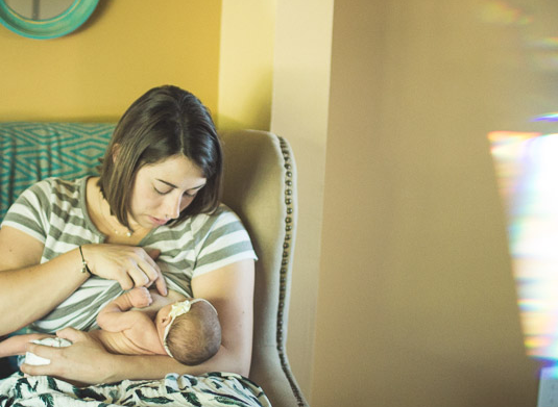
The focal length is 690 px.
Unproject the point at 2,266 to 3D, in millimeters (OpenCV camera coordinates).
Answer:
(-532, 124, 1360)

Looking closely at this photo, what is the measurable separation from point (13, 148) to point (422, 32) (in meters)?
1.09

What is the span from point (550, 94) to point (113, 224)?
131 centimetres

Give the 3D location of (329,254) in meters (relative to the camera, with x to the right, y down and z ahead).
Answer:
(0.14, 0.14, 1.91)

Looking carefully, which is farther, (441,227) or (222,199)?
(441,227)

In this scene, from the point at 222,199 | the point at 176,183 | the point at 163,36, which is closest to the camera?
the point at 176,183

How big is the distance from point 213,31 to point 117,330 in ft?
3.18

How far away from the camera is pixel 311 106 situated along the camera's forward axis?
1.72m

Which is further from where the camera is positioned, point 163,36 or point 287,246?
point 163,36

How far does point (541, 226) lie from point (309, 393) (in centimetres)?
87

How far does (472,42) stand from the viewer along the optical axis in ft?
6.35

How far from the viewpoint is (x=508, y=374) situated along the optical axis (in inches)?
80.9

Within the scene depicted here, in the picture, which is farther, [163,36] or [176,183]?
[163,36]

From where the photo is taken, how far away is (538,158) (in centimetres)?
202

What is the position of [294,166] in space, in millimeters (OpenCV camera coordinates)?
(36, -84, 1554)

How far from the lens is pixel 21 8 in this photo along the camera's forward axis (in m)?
1.76

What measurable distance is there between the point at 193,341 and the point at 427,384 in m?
1.05

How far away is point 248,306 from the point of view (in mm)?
1389

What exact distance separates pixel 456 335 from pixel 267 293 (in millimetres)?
776

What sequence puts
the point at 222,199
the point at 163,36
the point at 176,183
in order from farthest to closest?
the point at 163,36 → the point at 222,199 → the point at 176,183

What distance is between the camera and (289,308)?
1735mm

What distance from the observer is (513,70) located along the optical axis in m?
1.97

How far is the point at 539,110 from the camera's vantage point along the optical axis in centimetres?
200
